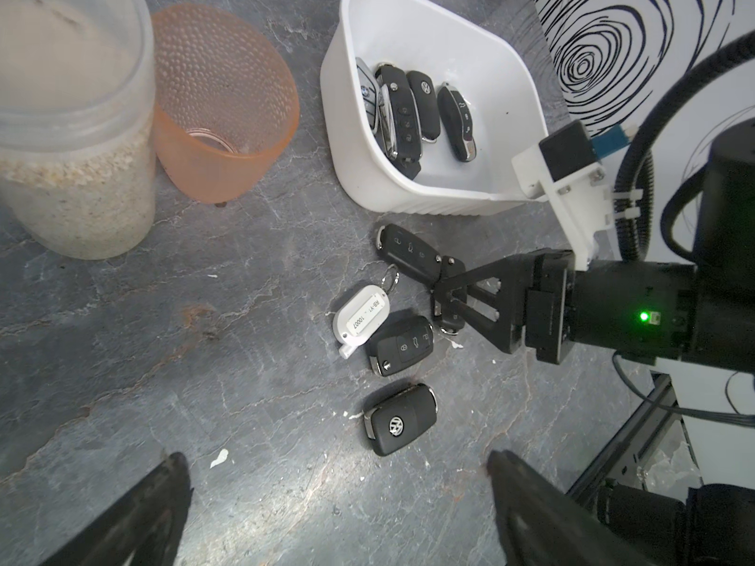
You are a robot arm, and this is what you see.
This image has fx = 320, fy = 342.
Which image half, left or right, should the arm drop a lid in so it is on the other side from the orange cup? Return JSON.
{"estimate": "right"}
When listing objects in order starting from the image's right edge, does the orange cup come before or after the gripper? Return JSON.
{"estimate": "after"}
